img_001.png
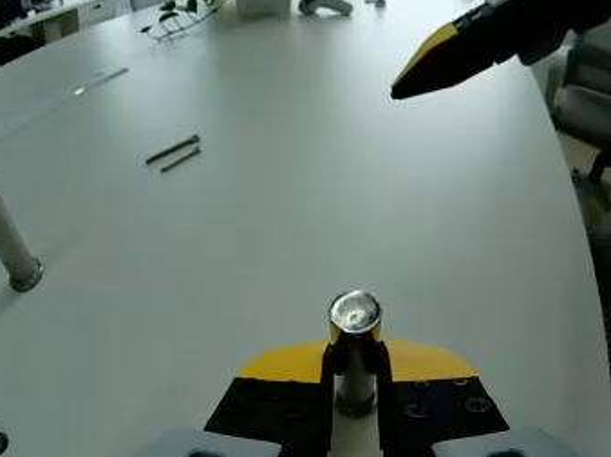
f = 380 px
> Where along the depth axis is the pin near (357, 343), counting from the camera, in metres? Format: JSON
{"answer_m": 0.097}
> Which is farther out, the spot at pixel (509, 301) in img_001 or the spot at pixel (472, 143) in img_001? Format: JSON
{"answer": "spot at pixel (472, 143) in img_001"}
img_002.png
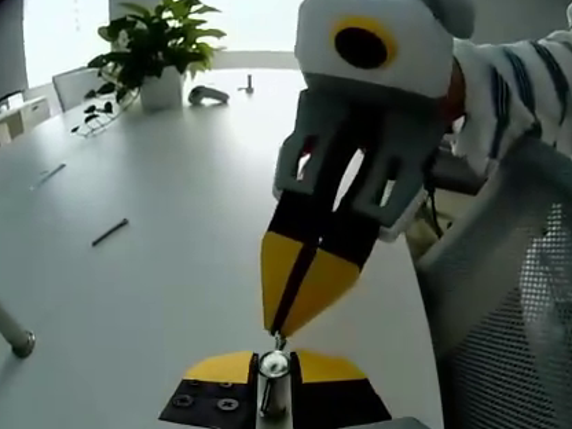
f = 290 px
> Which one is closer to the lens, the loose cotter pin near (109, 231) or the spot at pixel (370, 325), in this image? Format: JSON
{"answer": "spot at pixel (370, 325)"}
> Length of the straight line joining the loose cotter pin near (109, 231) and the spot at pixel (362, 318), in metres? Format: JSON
{"answer_m": 0.264}
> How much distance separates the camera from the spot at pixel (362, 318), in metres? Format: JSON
{"answer_m": 0.204}
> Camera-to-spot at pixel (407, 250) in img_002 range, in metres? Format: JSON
{"answer_m": 0.271}
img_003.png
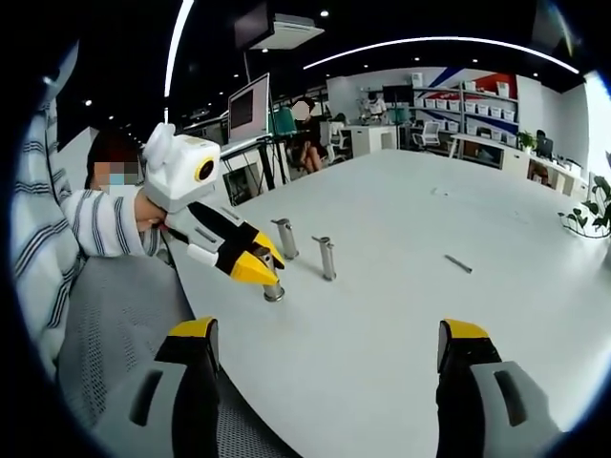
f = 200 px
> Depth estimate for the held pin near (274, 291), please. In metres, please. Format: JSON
{"answer_m": 0.240}
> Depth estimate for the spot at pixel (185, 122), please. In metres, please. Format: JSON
{"answer_m": 3.786}
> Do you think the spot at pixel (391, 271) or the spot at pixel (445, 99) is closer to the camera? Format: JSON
{"answer": "spot at pixel (391, 271)"}
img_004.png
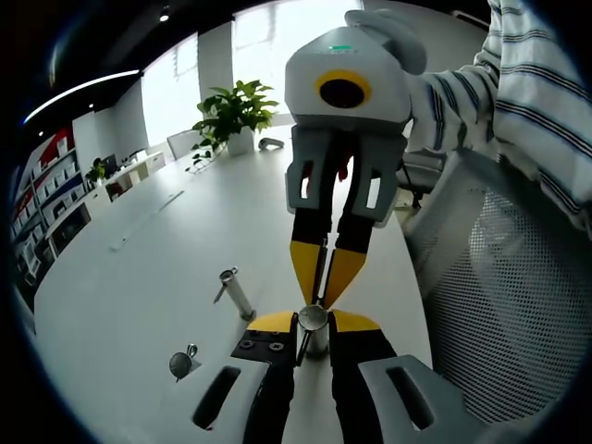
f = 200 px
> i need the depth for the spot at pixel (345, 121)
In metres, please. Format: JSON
{"answer_m": 0.107}
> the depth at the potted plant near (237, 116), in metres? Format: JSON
{"answer_m": 0.716}
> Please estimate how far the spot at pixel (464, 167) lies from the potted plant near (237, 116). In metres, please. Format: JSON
{"answer_m": 0.841}
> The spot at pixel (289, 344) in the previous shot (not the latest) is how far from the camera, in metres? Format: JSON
{"answer_m": 0.192}
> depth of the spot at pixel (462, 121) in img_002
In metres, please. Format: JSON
{"answer_m": 0.173}
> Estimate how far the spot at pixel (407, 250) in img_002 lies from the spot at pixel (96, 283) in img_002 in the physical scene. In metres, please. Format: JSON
{"answer_m": 0.294}
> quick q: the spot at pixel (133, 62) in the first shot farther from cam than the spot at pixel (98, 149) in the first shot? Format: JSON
{"answer": true}
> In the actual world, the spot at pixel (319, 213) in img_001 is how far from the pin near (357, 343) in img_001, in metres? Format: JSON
{"answer_m": 0.140}
